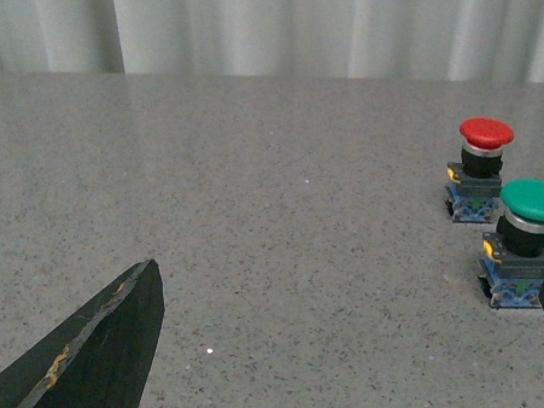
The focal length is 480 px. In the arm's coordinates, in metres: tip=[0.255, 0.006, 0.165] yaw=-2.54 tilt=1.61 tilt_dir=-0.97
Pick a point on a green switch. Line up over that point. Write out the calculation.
Green switch: at (524, 258)
Where the gripper would land: below the picture
Offset right in the picture ≈ 0.123 m
Offset up in the picture ≈ 0.141 m
Picture right, in the arm's axes = (cos(yaw), sin(yaw)) = (cos(-2.54), sin(-2.54)) = (-0.824, -0.566)
Picture up, in the arm's axes = (-sin(yaw), cos(yaw)) = (0.566, -0.824)
Move = offset right × picture right + offset up × picture up = 0.123 × (-0.824, -0.566) + 0.141 × (0.566, -0.824) = (-0.022, -0.186) m
New position = tip + move = (0.255, 0.006) + (-0.022, -0.186) = (0.233, -0.180) m
Length of the move = √((-0.022)² + (-0.186)²) = 0.187 m
Lined up before moving (within 0.02 m)? 0.187 ≥ 0.02, so no
